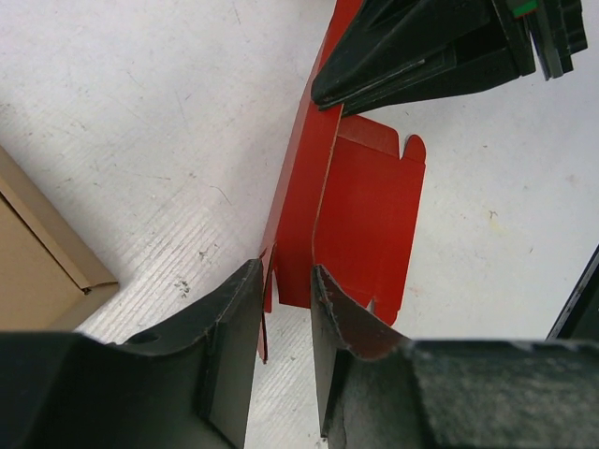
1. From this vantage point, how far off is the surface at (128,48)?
267 millimeters
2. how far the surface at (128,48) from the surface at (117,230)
134 millimeters
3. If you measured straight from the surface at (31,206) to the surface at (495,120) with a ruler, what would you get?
362 millimeters
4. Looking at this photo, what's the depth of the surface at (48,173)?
245 millimeters
